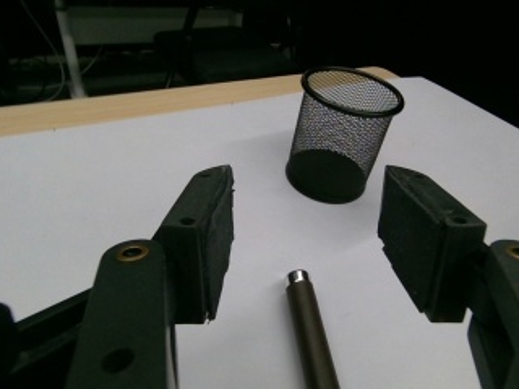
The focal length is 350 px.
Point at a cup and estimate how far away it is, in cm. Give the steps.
Position in the image: (339, 162)
Edge pixels: (332, 203), (356, 69)
Size in pixels = √((356 - 332)² + (203 - 69)²) = 136 px
True size ≈ 13.0 cm
Depth = focal length × true size / size in pixels = 350 × 13.0 / 136 = 33.5 cm
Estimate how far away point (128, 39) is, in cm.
151.5
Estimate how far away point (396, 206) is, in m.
0.099
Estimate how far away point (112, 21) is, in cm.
143.5
